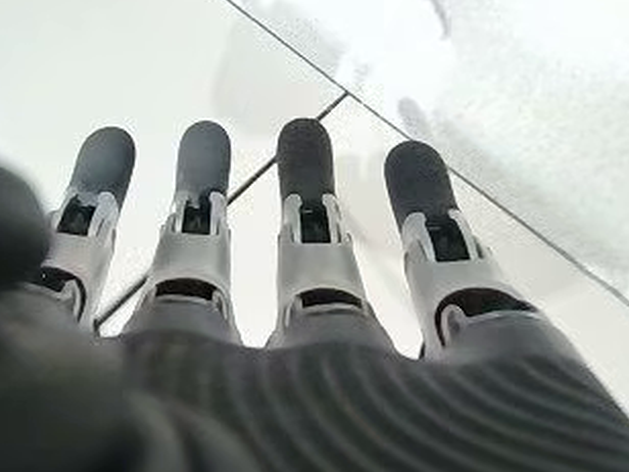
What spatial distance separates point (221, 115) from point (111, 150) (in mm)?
204

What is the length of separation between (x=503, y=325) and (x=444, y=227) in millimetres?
27

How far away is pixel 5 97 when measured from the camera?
0.221m

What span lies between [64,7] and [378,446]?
1.039 feet

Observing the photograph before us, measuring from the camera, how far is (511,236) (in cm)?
45.4

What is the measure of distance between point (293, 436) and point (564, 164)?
54.5 cm

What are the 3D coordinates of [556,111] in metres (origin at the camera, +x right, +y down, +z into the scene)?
(0.199, -0.106, 0.542)

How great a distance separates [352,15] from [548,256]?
264 millimetres

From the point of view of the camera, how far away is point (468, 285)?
0.318 ft

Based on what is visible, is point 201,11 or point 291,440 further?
point 201,11

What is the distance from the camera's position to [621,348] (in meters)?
0.412

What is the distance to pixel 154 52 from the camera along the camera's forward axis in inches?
13.00

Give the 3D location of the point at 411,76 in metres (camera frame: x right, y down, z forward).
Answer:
(0.087, -0.145, 0.560)

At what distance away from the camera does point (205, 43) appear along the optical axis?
384mm

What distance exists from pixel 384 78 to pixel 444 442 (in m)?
0.533

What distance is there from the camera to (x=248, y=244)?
25.7 centimetres

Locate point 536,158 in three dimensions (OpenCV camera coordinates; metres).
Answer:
(0.187, -0.069, 0.559)

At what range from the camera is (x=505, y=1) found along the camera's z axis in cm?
52.1

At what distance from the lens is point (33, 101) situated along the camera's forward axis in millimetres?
231
